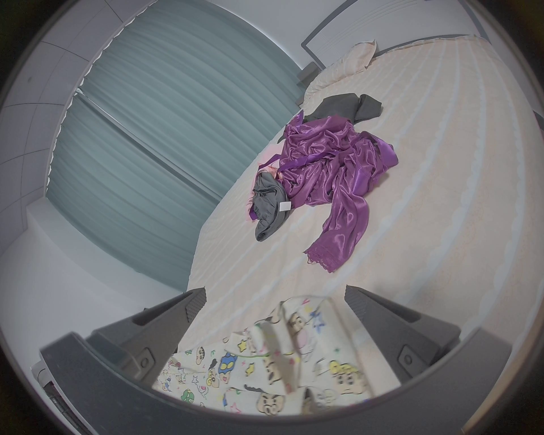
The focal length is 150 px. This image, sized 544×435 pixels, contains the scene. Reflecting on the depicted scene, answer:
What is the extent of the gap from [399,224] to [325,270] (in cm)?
12.0

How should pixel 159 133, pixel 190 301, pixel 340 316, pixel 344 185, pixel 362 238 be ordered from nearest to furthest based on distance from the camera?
pixel 190 301
pixel 340 316
pixel 362 238
pixel 344 185
pixel 159 133

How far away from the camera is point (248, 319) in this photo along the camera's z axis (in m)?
0.25

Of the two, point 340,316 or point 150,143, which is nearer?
point 340,316

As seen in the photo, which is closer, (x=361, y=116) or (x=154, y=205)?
(x=361, y=116)

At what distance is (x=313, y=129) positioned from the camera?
0.32 metres

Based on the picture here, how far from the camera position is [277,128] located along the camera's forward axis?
1436 millimetres

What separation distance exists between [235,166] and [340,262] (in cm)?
150.1

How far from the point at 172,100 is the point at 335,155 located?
165.3 centimetres

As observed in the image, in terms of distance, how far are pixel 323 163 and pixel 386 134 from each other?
0.513ft

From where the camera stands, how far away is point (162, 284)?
1746mm

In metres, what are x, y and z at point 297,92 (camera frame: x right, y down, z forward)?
(0.297, -1.431, 1.342)

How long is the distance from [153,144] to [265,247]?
5.254 ft

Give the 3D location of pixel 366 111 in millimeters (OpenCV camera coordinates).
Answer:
(253, -283, 293)

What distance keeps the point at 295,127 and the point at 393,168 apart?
0.961 ft

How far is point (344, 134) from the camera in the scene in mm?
270

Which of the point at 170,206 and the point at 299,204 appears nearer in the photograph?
the point at 299,204

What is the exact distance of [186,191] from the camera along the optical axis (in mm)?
1439

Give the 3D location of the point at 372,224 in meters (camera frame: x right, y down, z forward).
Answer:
(0.142, 0.010, 0.182)

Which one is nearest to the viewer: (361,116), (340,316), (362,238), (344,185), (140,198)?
(340,316)

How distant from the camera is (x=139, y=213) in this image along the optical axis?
134.4 centimetres

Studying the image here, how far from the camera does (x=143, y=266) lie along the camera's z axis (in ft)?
5.12

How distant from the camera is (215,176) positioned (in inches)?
56.91
